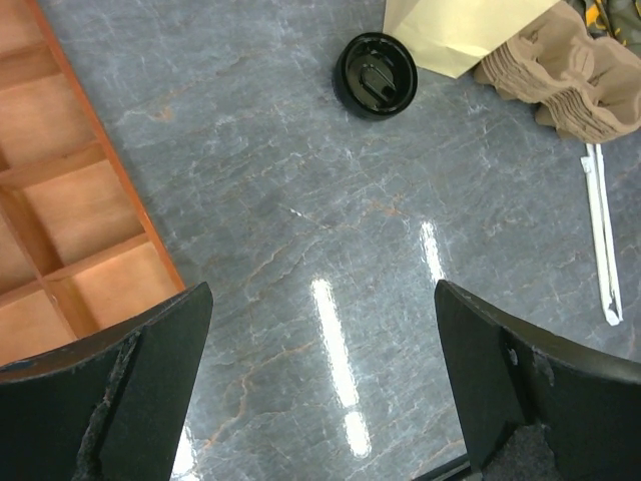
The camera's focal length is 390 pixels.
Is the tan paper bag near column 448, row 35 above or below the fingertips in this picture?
above
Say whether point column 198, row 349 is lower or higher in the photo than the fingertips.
lower
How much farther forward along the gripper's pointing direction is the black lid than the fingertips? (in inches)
13.4 inches
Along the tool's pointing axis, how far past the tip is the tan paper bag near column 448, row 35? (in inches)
13.6 inches
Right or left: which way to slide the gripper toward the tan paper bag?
right
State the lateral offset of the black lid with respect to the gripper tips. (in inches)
right 2.2 inches
